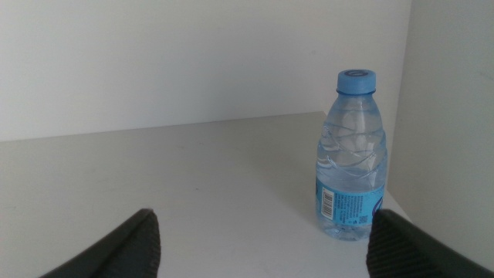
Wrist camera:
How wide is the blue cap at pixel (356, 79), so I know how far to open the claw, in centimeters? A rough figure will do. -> approx. 3 centimeters
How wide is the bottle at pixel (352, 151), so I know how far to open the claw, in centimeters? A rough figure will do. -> approx. 6 centimeters
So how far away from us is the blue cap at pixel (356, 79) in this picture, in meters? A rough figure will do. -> approx. 0.30 meters
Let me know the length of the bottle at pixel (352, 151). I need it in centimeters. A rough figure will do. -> approx. 16 centimeters
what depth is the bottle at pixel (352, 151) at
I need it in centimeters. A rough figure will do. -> approx. 31 centimeters
